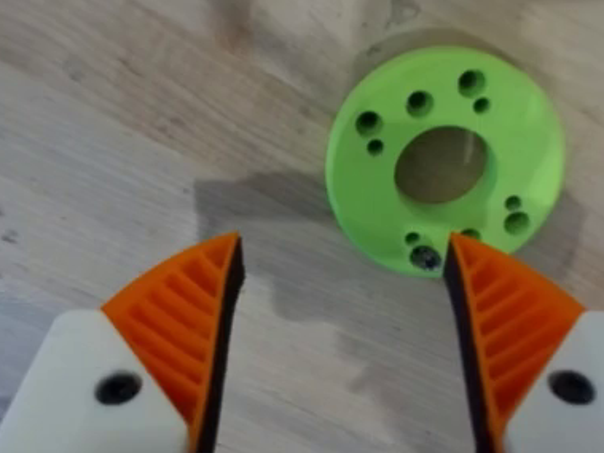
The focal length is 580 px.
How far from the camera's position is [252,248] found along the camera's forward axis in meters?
0.259

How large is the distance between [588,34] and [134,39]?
0.557 feet

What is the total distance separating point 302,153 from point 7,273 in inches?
5.80

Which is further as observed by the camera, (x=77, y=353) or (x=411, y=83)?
(x=411, y=83)

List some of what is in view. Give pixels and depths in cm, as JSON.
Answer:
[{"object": "lime-green vegetable", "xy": [447, 158], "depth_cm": 23.5}]

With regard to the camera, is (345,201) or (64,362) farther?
(345,201)

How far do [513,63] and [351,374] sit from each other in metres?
0.161

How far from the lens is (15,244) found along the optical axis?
0.265 metres

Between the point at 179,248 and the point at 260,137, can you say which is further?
the point at 179,248

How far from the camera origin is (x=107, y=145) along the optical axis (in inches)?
9.55

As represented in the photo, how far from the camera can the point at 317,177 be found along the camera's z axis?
0.243m

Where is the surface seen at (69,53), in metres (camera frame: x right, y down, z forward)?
(-0.088, -0.066, 0.228)

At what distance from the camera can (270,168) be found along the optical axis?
24.2 cm

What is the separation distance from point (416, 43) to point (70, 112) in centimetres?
13.8

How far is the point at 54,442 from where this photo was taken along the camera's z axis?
0.444 feet

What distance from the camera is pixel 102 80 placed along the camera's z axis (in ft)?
0.759

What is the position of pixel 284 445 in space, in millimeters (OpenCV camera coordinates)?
(-9, 116, 308)

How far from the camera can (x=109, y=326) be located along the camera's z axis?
6.59 inches
